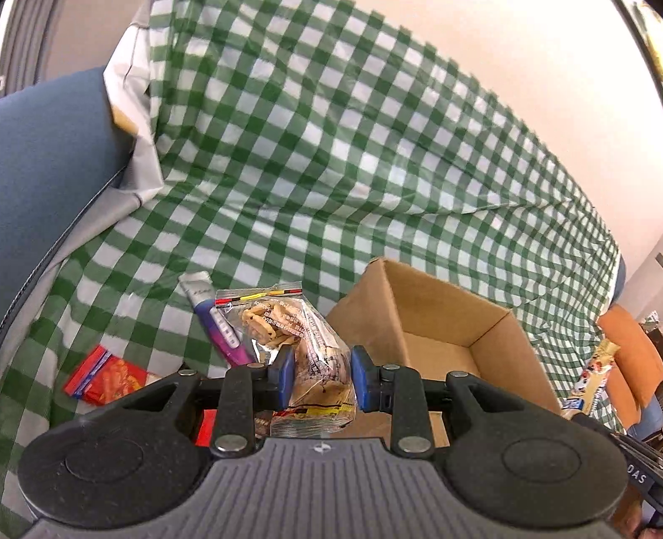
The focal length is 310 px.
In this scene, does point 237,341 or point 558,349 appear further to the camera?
point 558,349

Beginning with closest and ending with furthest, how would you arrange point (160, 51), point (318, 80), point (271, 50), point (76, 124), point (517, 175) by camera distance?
point (76, 124)
point (160, 51)
point (271, 50)
point (318, 80)
point (517, 175)

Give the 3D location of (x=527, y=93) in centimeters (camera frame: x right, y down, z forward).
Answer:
(54.3, -48.8, 63.2)

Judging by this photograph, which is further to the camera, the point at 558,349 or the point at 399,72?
the point at 558,349

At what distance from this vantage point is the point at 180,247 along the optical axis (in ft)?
1.244

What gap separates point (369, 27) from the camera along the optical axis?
437 mm

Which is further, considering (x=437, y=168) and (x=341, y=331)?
(x=437, y=168)

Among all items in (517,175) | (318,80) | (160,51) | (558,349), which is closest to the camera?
(160,51)

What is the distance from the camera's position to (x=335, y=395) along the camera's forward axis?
0.139 m

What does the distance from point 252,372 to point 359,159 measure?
19.72 inches

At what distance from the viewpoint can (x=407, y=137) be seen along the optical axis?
547 mm

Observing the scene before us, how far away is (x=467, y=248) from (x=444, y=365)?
333 mm

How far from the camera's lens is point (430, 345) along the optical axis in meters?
0.458

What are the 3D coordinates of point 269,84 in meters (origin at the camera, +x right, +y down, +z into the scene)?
(-0.092, -0.283, 0.411)

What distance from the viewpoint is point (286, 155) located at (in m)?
0.489

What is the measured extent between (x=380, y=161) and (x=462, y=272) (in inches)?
12.00

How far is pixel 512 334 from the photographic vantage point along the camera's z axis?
43.5 cm

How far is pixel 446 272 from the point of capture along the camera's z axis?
638mm

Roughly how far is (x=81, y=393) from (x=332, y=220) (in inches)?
19.16

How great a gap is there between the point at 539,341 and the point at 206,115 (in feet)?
3.191

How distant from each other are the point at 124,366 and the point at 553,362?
100.7cm

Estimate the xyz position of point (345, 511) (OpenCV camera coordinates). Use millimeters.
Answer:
(3, 41, 42)

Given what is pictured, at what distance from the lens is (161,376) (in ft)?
0.841
